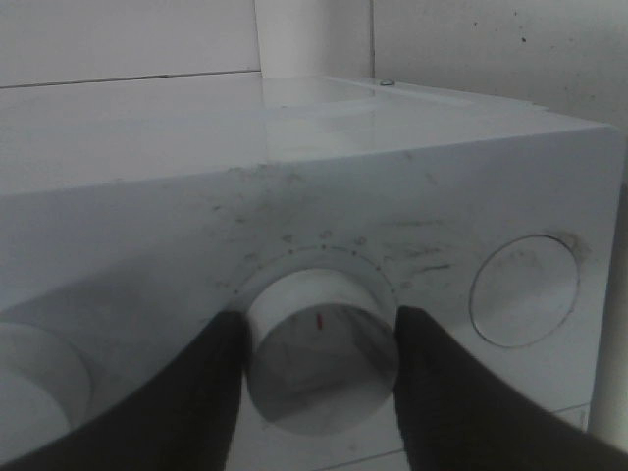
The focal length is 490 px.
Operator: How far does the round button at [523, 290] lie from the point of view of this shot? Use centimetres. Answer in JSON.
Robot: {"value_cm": 14.1}
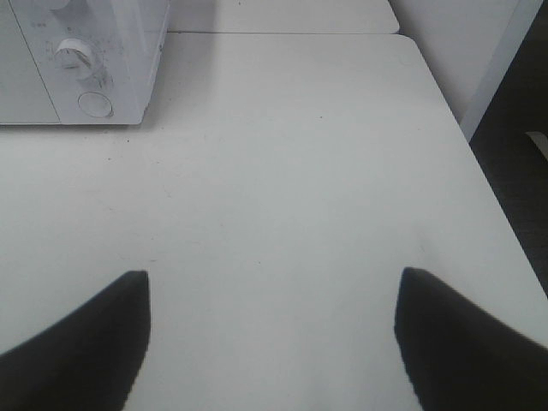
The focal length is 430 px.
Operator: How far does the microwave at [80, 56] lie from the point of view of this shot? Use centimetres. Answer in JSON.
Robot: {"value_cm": 42.3}
